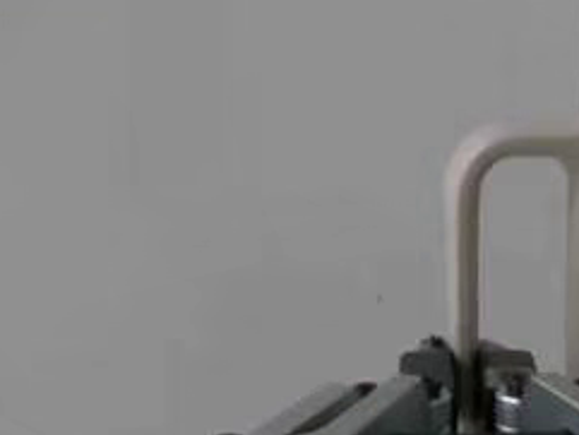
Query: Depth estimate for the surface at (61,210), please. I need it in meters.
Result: Around 0.528 m.
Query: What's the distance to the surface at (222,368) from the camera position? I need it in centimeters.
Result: I'd estimate 52.9 cm.
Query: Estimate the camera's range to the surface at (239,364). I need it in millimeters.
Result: I'd say 526 mm.
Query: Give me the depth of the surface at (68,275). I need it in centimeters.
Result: Its depth is about 53.6 cm.
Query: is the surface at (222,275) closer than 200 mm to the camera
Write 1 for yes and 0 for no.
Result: 0
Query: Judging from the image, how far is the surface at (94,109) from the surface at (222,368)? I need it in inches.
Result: My estimate is 7.2 in.
